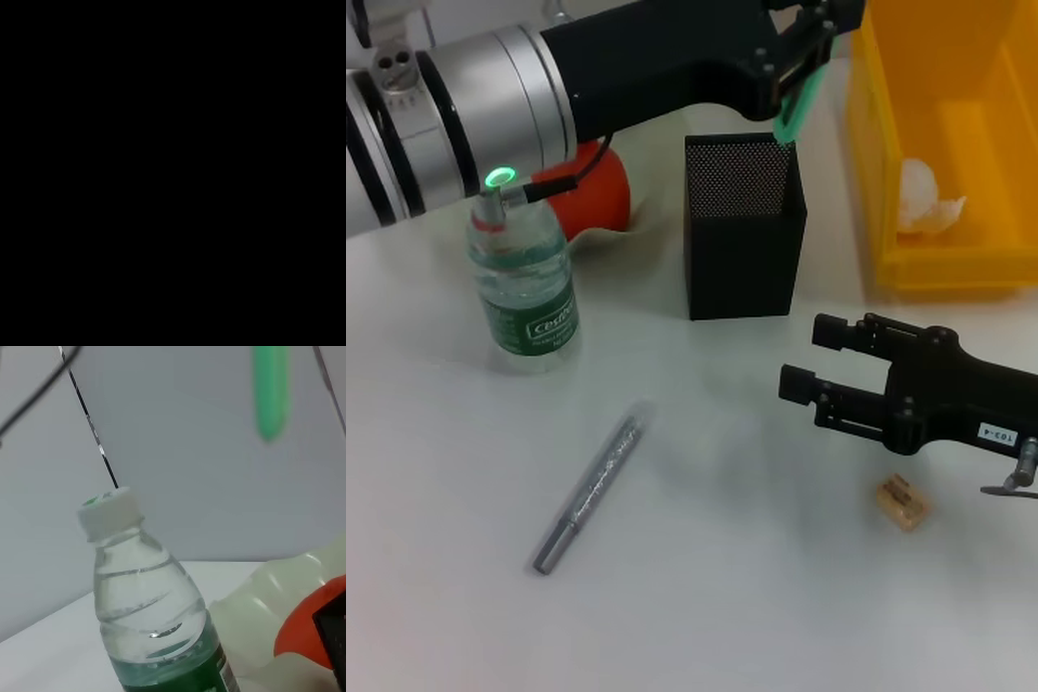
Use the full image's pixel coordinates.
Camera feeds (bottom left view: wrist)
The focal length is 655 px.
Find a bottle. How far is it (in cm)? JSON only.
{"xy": [164, 675], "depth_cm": 33.3}
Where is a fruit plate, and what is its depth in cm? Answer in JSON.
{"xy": [278, 590], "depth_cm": 50.8}
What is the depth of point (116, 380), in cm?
82.6
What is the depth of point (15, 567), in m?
0.873
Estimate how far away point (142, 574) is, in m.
0.335
